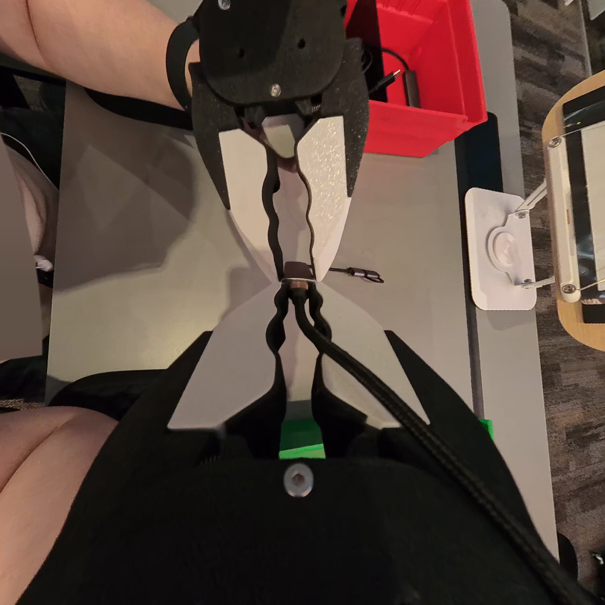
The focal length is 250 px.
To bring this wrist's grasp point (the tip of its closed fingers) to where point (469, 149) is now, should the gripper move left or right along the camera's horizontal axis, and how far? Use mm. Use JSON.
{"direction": "right", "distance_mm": 317}

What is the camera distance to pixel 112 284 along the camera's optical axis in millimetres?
287

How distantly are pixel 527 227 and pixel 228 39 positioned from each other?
1.992ft

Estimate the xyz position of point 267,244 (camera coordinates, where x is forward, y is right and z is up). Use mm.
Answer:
(154, -21, 35)

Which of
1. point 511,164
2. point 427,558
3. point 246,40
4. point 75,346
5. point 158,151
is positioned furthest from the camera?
point 511,164

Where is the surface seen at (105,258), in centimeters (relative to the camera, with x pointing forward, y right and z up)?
(28.7, -22.2, 5.0)

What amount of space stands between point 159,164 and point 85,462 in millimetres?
315

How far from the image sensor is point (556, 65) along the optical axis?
191.0 cm

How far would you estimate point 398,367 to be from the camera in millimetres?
80

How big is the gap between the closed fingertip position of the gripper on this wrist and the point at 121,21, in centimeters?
25.0

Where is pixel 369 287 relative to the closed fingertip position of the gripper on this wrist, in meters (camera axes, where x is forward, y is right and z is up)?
(0.243, 0.104, 0.016)

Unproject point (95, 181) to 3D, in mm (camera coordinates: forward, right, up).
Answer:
(290, -237, 138)

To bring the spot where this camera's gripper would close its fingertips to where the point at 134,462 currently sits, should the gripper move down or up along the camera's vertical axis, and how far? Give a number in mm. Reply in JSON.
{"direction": "down", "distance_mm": 42}

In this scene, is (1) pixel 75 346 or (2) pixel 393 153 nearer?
(1) pixel 75 346

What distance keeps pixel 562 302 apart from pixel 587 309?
0.02 metres

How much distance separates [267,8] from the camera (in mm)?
120

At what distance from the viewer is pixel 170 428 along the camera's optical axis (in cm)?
6.3

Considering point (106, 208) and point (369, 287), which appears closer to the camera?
point (106, 208)

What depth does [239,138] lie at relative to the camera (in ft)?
0.46

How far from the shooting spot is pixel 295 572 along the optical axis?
3.9cm

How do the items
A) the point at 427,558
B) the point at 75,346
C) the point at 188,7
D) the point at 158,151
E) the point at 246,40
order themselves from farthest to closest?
the point at 188,7 → the point at 158,151 → the point at 75,346 → the point at 246,40 → the point at 427,558

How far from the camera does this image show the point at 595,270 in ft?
1.00

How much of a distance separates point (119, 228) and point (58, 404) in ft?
0.64

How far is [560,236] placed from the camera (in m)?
0.32

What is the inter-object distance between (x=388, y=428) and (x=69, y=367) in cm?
33.9
